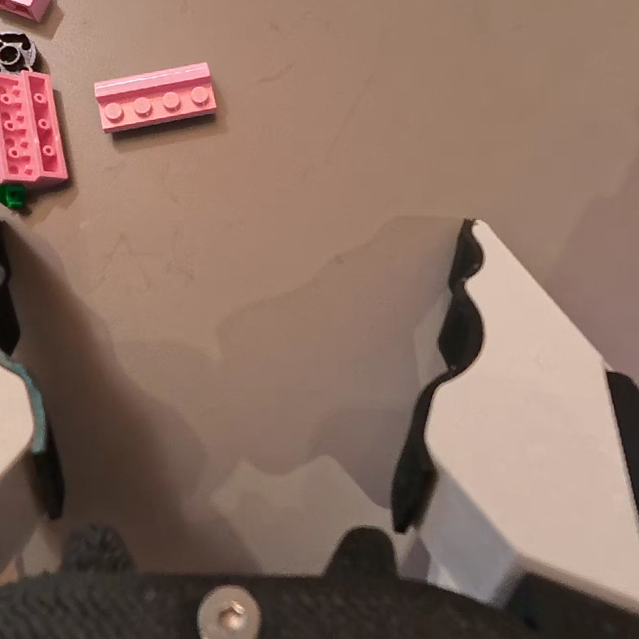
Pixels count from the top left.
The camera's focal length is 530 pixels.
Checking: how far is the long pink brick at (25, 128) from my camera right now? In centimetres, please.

12.9 cm

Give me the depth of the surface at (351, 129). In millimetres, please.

152 mm

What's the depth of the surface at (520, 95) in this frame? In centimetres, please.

16.2 cm

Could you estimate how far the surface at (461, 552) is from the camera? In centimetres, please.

7.6 cm

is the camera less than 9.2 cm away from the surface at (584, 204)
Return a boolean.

false

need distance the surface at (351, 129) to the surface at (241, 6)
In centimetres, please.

5.1 cm

